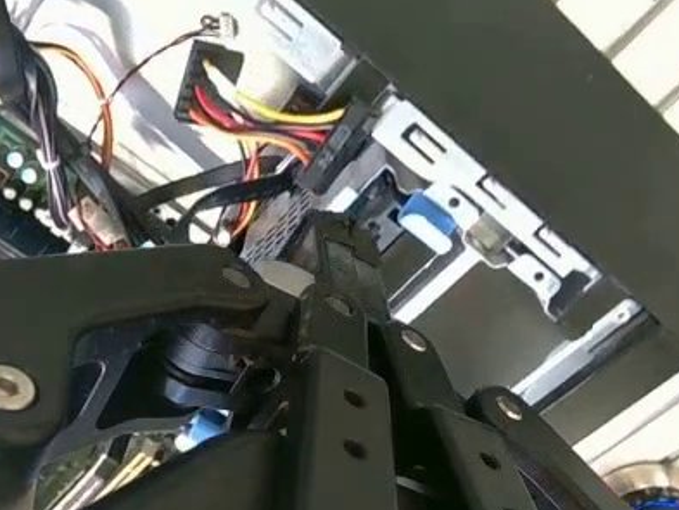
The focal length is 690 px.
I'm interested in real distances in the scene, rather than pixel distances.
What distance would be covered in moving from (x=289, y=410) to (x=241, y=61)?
0.130m

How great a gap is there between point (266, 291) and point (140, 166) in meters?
0.257

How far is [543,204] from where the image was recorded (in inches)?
7.10

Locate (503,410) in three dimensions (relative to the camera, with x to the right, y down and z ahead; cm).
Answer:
(2.8, 2.6, 11.7)

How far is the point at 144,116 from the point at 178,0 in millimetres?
58

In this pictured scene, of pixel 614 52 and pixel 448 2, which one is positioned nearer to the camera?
pixel 448 2

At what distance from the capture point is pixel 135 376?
0.343ft

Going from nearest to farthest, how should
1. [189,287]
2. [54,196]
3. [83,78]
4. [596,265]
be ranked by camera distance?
[189,287] < [596,265] < [54,196] < [83,78]

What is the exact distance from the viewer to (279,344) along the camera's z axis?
112 mm

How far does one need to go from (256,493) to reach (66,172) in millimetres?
241

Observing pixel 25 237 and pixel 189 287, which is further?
pixel 25 237

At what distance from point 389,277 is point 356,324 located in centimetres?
8.7

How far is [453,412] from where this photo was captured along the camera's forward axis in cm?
11.2

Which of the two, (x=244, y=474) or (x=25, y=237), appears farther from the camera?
(x=25, y=237)

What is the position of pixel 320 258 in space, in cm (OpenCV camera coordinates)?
(-0.4, 0.1, 14.7)

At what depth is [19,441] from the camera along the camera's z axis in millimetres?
63

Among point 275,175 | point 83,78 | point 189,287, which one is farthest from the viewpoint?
point 83,78

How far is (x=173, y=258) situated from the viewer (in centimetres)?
10.8

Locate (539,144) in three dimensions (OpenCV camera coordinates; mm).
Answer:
(48, -27, 173)

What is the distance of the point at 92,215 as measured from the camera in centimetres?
29.5

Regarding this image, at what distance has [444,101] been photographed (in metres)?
0.167

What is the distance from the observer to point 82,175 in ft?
0.938

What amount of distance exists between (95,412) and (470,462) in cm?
5.3
